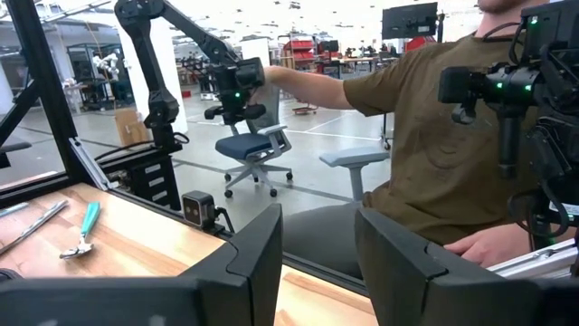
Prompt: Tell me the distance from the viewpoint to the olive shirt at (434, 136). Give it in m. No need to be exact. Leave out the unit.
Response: 0.55

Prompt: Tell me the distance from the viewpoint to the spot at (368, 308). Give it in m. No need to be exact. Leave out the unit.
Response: 0.29

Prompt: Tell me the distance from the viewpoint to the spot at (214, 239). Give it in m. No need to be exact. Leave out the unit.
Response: 0.43

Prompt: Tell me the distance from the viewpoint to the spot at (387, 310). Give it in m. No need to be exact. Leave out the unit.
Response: 0.08

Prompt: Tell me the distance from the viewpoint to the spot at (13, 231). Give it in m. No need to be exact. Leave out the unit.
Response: 0.49

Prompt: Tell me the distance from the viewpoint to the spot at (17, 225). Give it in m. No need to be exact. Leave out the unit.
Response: 0.51

